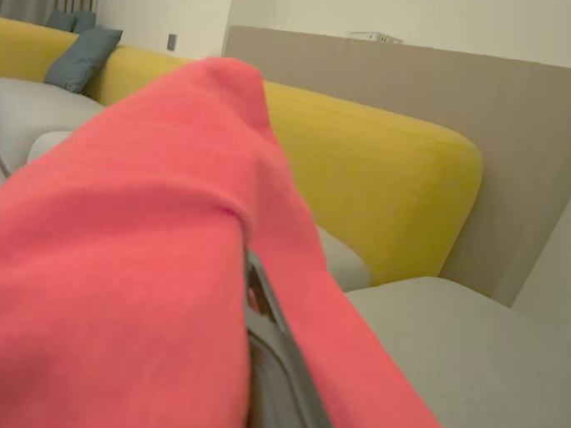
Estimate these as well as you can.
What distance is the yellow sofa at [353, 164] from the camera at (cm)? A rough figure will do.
117 cm.
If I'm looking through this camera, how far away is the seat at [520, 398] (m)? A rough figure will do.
0.65 m.
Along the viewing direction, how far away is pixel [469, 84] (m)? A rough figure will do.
1.29 m.
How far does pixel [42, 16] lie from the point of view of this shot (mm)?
3130 mm.
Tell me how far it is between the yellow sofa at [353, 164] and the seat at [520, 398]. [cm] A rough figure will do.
67 cm.
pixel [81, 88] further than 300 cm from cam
Nope.
